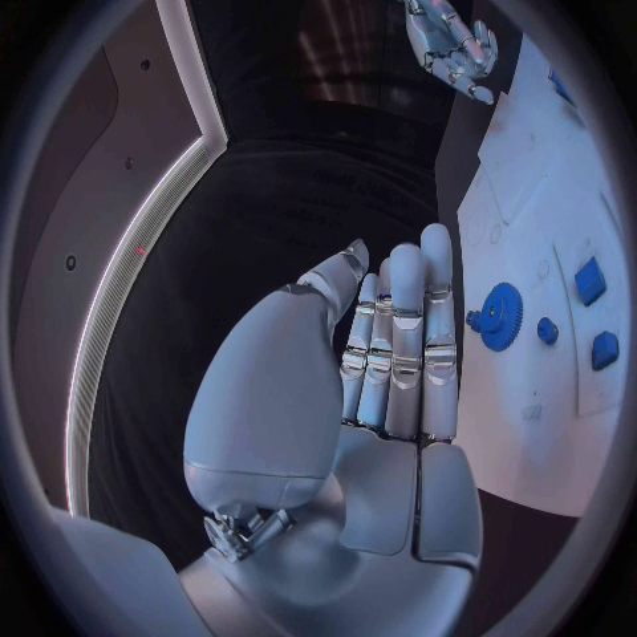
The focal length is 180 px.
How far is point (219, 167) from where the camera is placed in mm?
1009

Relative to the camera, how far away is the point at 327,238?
73.8 cm

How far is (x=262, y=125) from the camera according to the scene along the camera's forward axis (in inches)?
40.25

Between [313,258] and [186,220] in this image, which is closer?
[313,258]

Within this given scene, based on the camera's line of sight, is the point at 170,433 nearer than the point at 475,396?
No

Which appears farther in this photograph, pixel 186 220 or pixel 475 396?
pixel 186 220

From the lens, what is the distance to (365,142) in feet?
3.237

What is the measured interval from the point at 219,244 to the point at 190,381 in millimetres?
518

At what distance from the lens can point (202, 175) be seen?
3.316 feet

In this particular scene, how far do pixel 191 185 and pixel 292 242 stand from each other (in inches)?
39.56

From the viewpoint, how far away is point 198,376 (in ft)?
1.971

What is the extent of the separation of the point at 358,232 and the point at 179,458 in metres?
1.048

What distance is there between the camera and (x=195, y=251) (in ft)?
2.543

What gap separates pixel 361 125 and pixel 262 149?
0.689m

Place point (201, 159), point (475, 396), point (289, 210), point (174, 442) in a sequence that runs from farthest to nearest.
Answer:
point (201, 159) → point (289, 210) → point (174, 442) → point (475, 396)

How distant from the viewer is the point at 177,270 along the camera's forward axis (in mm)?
753

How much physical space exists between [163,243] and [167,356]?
61.5cm

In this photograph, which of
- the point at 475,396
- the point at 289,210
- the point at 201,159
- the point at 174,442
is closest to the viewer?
the point at 475,396

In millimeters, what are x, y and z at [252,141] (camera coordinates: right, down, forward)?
(-530, -1104, 1081)

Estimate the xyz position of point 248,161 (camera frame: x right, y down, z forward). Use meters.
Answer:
(-0.487, -0.853, 0.983)

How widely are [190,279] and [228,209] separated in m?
0.369

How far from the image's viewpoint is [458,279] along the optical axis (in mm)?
266

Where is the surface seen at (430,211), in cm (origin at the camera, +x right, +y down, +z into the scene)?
(57.4, -46.0, 79.4)
